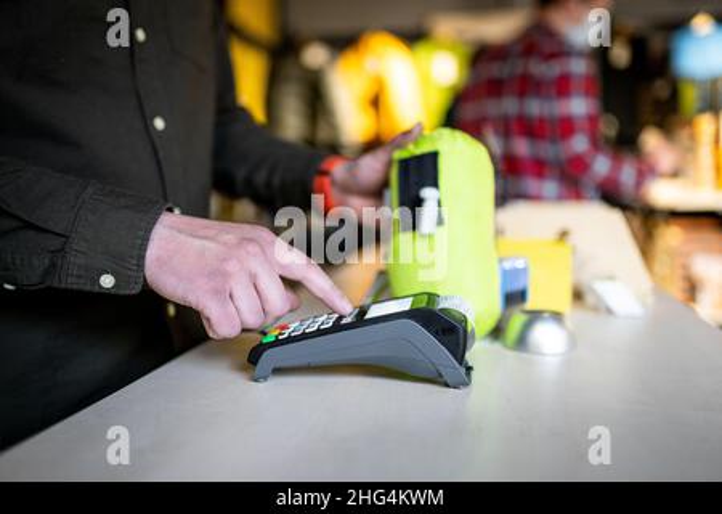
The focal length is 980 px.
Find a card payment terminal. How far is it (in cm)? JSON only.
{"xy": [377, 339], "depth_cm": 78.8}
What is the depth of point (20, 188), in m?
0.80
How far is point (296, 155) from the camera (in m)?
1.18
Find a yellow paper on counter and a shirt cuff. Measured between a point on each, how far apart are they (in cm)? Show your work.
Yellow paper on counter: pixel (544, 272), depth ≈ 100.8 cm
Shirt cuff: pixel (109, 241), depth ≈ 79.6 cm
Difference in the image plane ≈ 39.3 cm
Depth difference = 100.8 - 79.6 = 21.2 cm
Distance = sqrt(difference in the image plane^2 + depth difference^2) = sqrt(39.3^2 + 21.2^2) = 44.7 cm
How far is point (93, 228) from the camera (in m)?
0.80
